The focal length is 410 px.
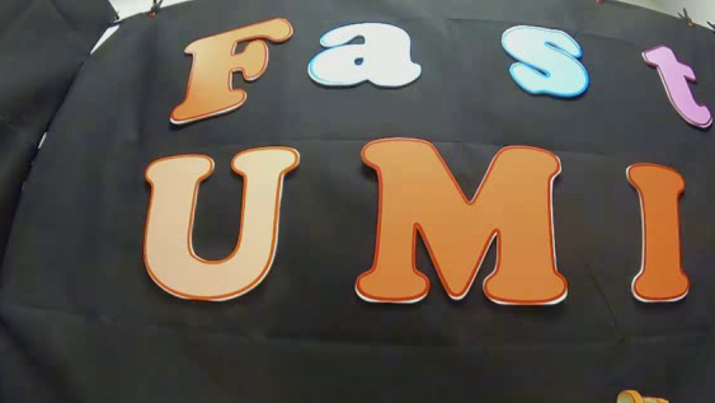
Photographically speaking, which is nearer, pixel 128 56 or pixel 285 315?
pixel 285 315

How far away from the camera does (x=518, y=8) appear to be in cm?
95.1

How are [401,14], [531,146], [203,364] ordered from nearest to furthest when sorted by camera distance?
[203,364] < [531,146] < [401,14]

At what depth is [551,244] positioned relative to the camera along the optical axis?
0.661 meters

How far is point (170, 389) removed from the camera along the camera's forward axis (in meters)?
0.591

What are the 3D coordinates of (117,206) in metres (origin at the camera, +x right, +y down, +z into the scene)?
(-0.488, -0.005, 0.728)

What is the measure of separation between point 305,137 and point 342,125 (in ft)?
0.252

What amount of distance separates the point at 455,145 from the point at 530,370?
1.587 ft

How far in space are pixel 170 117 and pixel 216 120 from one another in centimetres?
12.1

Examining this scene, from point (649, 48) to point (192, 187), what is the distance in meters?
1.299

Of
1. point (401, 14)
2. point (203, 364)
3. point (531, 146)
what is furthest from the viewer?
point (401, 14)

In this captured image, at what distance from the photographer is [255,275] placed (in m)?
0.668

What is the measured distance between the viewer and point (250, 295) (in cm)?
65.7

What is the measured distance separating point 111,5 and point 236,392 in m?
1.326

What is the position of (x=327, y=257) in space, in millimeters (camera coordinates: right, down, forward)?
(-52, 107, 683)

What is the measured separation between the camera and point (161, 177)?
74.8 centimetres

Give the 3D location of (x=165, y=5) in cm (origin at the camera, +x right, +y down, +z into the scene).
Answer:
(-58.5, -73.3, 104.6)

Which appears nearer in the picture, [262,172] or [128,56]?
[262,172]

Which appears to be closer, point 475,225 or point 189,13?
point 475,225

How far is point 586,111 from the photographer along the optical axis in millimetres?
793

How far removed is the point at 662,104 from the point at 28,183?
150.3 cm

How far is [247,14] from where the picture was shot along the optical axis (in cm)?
96.3

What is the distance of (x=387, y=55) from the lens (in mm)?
860
